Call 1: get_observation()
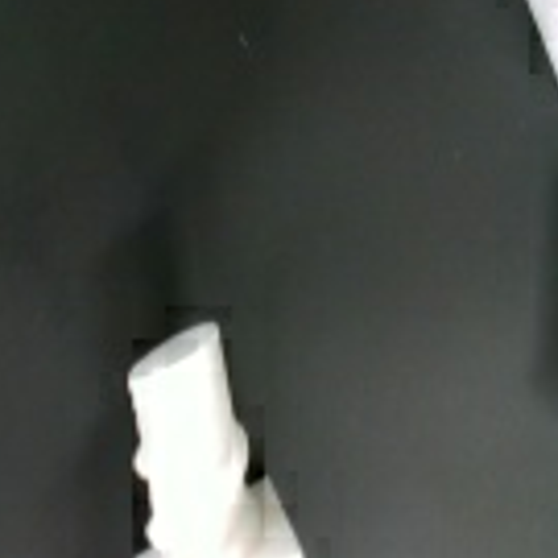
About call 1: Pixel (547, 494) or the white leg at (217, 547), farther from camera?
Pixel (547, 494)
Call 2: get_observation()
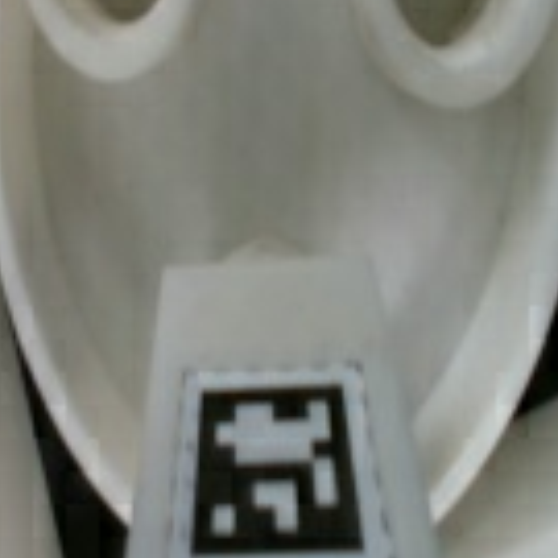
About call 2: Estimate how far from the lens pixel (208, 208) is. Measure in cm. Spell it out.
Thirteen centimetres
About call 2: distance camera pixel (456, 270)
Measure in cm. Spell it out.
Thirteen centimetres
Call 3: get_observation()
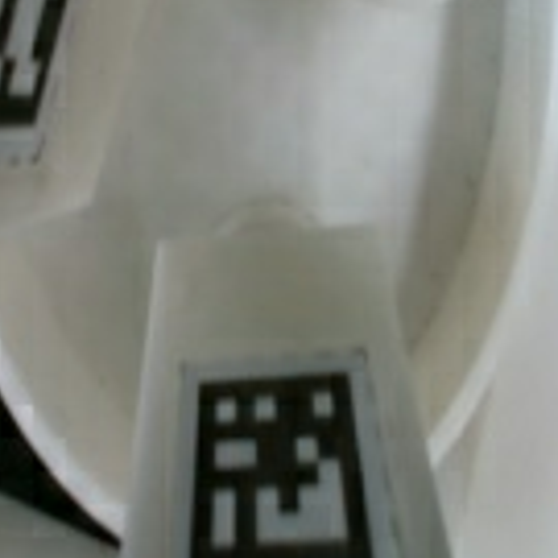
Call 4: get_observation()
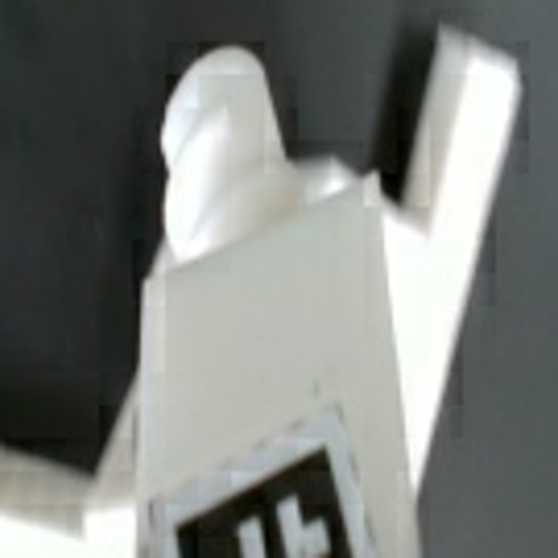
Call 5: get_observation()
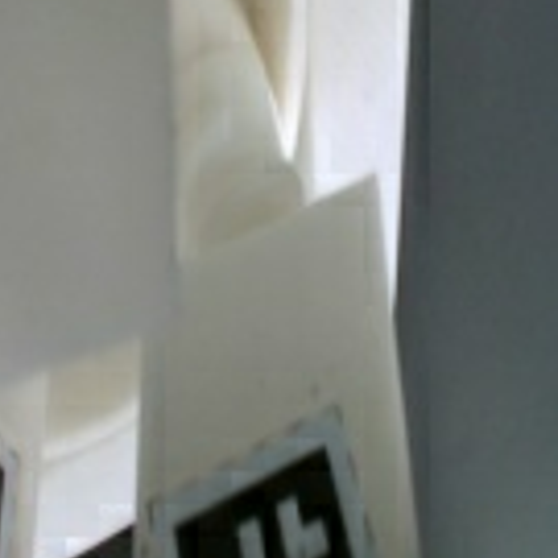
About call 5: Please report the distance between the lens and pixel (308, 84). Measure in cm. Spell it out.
Thirteen centimetres
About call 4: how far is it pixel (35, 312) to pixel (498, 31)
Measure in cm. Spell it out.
Nineteen centimetres
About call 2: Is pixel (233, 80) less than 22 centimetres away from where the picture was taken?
Yes
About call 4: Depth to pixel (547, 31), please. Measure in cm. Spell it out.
Twenty-six centimetres
